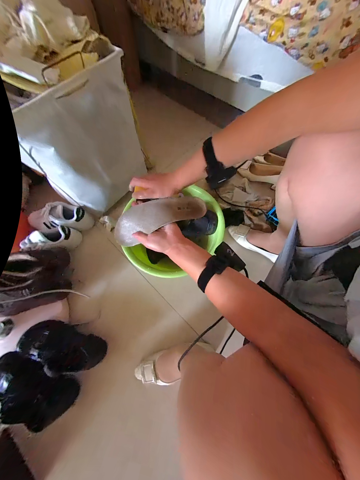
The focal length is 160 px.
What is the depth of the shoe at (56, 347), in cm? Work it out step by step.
Edge pixels: (25, 331), (97, 365)
Actual size across the line of sight ≈ 25.2 cm
Apparent size = √((97 − 25)² + (365 − 331)²) = 80 px
Depth = focal length × actual size ÷ apparent size = 160 × 25.2 ÷ 80 = 50.4 cm
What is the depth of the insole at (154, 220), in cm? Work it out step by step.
Edge pixels: (114, 237), (202, 200)
Actual size across the line of sight ≈ 23.9 cm
Apparent size = √((202 − 114)² + (237 − 200)²) = 95 px
Depth = focal length × actual size ÷ apparent size = 160 × 23.9 ÷ 95 = 40.3 cm
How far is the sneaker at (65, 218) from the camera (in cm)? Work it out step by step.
Edge pixels: (28, 217), (93, 216)
Actual size across the line of sight ≈ 27.5 cm
Apparent size = √((93 − 28)² + (217 − 216)²) = 65 px
Depth = focal length × actual size ÷ apparent size = 160 × 27.5 ÷ 65 = 67.7 cm
